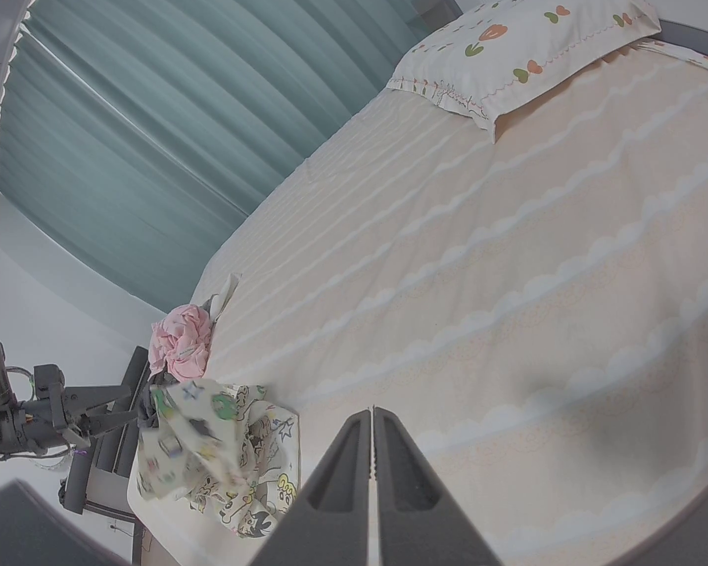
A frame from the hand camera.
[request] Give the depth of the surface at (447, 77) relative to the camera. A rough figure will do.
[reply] 35 centimeters
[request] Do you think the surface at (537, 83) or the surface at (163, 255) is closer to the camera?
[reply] the surface at (537, 83)
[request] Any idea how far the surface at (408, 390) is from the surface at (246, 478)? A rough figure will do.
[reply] 21 centimeters
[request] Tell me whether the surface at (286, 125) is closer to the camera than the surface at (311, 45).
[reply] no
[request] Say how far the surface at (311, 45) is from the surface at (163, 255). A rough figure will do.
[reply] 192 centimeters
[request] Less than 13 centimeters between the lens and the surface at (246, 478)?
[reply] no
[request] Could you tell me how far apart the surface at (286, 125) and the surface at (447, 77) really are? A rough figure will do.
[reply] 122 centimeters
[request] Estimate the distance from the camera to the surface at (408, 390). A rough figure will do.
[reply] 20 centimeters
